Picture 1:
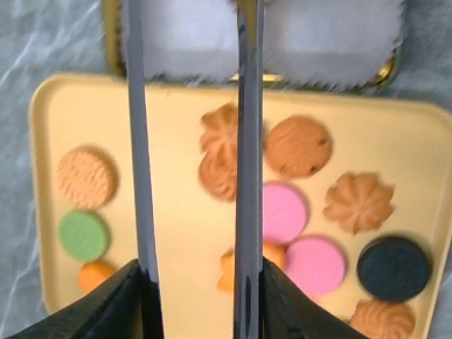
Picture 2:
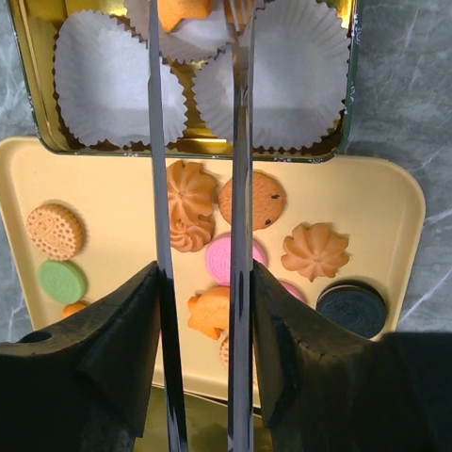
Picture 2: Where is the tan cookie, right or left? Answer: left
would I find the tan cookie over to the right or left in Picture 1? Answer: right
